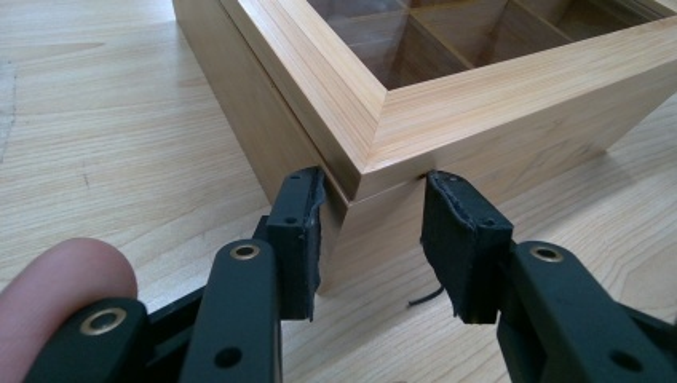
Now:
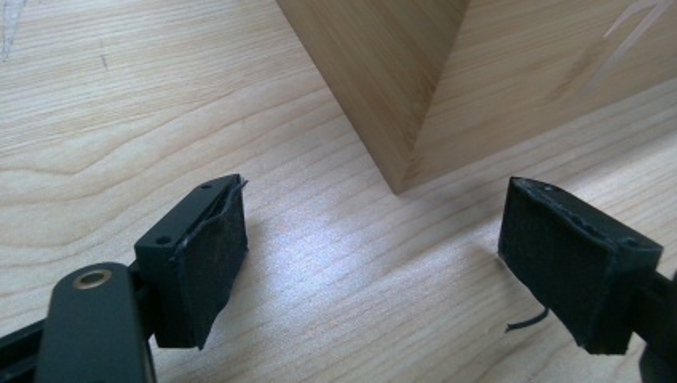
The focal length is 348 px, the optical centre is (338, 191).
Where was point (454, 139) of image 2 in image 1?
[355, 262]
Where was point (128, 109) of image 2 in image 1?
[107, 224]
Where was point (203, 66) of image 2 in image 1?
[171, 185]
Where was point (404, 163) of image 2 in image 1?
[322, 278]
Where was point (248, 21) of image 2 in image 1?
[208, 145]
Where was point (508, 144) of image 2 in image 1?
[399, 253]
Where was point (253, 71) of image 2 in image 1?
[211, 190]
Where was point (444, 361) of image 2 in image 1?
out of view
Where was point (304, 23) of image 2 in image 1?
[253, 157]
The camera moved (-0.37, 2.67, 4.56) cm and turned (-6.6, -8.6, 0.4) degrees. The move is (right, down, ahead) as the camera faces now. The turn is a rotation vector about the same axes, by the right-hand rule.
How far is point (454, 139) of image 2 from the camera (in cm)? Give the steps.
Match in image 1: (355, 262)
Lens distortion: small
With the camera's turn undone = (355, 262) rotated by (6.6, 8.6, -0.4) degrees = (408, 222)
Parallax in y = 222 − 139 = 83 px
Pixels from centre = 222 − 191 = 31 px
Depth = (focal length × move down − pixels from centre × move ahead) ÷ parallax = (348 × 2.67 − 31 × 4.56) ÷ 83 = (929.16 − 141.36) ÷ 83 = 787.8 ÷ 83 = 9.5 cm
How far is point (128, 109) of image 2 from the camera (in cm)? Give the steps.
Match in image 1: (107, 224)
Lens distortion: small
With the camera's turn undone = (107, 224) rotated by (6.6, 8.6, -0.4) degrees = (177, 184)
Parallax in y = 184 − 109 = 75 px
Pixels from centre = 184 − 191 = -7 px
Depth = (focal length × move down − pixels from centre × move ahead) ÷ parallax = (348 × 2.67 − (-7) × 4.56) ÷ 75 = (929.16 − (-31.92)) ÷ 75 = 961.08 ÷ 75 = 12.8 cm
